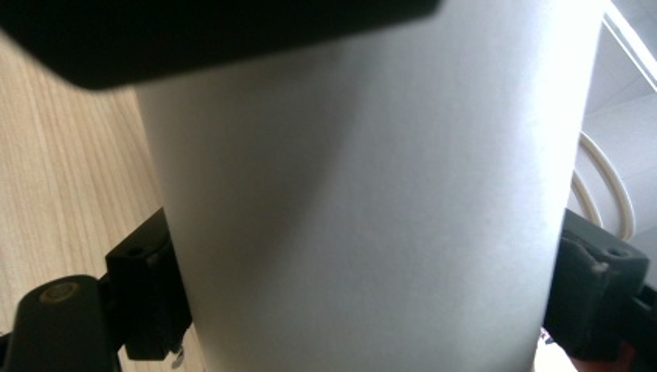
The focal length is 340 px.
- is the point at (110, 186) nearer to camera compared to the cup at (372, 202)
(yes/no)
(Use 'None' if it's out of view.)
- No.
- The point at (172, 262) — depth? Answer in centimetres. Reply in plain English.
- The camera depth at the point at (172, 262) is 6.9 centimetres.
- Ranking the point at (134, 307) and the point at (581, 37) by distance from the camera, which comes out farther? Reply in plain English.
- Between the point at (134, 307) and the point at (581, 37), the one lying at greater depth is the point at (134, 307).
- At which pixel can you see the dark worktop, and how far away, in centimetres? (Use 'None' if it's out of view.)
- None
